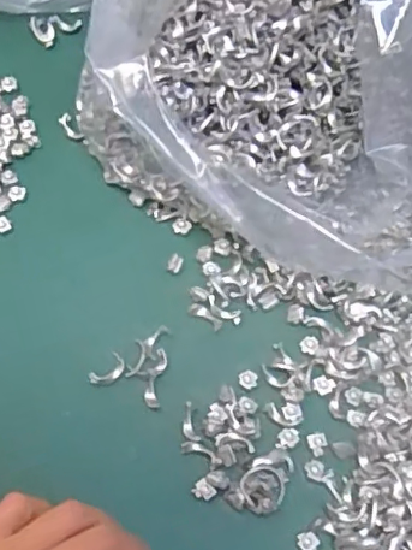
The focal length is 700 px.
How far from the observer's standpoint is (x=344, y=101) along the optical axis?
37.0 centimetres

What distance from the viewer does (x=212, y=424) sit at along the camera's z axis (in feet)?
1.095

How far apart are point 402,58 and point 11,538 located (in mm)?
300

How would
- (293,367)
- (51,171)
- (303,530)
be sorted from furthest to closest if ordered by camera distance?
(51,171) → (293,367) → (303,530)

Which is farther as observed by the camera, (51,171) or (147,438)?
(51,171)

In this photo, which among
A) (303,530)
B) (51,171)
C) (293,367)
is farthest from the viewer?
(51,171)

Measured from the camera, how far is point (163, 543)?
31.3 cm

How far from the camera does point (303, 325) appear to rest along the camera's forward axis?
1.185ft

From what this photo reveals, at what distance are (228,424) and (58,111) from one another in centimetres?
21.2

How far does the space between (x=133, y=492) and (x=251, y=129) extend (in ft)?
0.626

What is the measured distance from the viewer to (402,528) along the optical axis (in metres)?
0.312

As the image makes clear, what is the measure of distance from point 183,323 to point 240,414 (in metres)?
0.056

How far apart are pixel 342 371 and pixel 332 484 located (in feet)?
0.179

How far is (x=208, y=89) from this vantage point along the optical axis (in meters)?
0.370

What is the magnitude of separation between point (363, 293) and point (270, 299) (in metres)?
0.048

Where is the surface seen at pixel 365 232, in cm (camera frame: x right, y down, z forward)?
(8.6, -2.3, 38.6)

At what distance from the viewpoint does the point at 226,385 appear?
0.342 meters

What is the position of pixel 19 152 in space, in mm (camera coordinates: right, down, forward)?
(-108, -71, 401)

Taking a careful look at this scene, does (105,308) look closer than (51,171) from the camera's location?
Yes

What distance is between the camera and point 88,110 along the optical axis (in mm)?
398

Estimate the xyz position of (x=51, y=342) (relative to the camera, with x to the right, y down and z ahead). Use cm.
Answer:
(-7.9, 3.4, 35.1)

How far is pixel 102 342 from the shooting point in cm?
35.1
